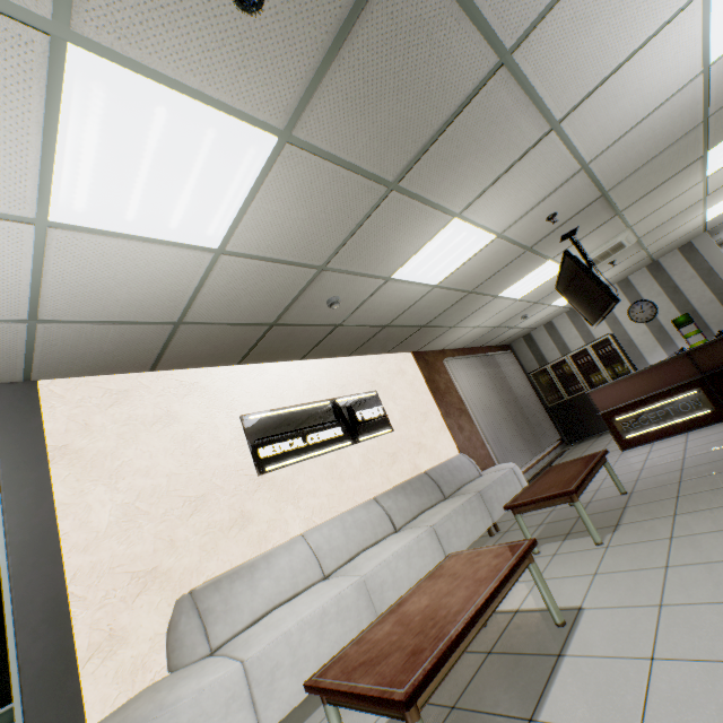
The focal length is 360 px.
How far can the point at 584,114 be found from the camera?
2.92 meters

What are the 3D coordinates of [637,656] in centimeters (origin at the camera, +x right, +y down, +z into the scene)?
(147, 157, 192)

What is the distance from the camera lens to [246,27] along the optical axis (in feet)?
5.11

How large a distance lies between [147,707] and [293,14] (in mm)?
3967

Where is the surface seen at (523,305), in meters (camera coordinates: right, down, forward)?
(3.42, -1.18, 7.62)

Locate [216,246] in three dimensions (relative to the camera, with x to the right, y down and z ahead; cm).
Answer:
(-106, -84, 264)

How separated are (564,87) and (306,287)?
2567 mm

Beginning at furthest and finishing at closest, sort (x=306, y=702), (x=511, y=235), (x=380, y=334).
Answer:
(x=380, y=334) > (x=511, y=235) > (x=306, y=702)

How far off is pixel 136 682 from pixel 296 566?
4.75 feet

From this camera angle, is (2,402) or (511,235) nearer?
(2,402)

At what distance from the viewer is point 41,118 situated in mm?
1560

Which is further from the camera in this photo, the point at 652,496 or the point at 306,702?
the point at 652,496

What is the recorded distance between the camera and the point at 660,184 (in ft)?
15.7

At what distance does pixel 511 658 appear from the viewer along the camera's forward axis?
7.69 ft

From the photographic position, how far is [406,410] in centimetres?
646

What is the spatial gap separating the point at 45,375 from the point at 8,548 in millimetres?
1400

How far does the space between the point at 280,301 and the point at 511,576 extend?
2983 millimetres

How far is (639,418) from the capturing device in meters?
6.32

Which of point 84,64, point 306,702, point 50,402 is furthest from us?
point 50,402

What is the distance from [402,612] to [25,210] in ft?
10.4

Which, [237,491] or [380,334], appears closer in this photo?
[237,491]

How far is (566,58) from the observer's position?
235 cm

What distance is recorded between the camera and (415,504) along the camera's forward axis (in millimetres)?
5094
